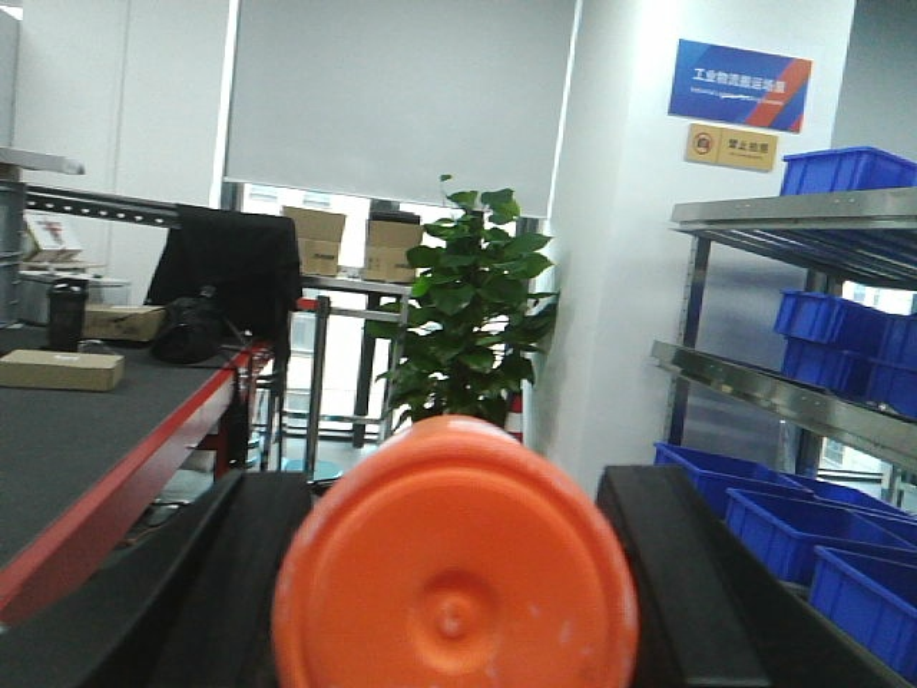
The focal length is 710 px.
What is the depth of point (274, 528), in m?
0.098
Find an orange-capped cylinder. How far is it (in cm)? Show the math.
Location: (456, 594)
Endpoints: (287, 551), (622, 551)
Size in pixels = 622 - 287 = 335 px
Real size ~ 4.1 cm
Distance = focal length * real size / size in pixels = 710 * 4.1 / 335 = 8.7 cm
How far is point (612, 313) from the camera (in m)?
2.805
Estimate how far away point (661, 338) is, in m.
2.767
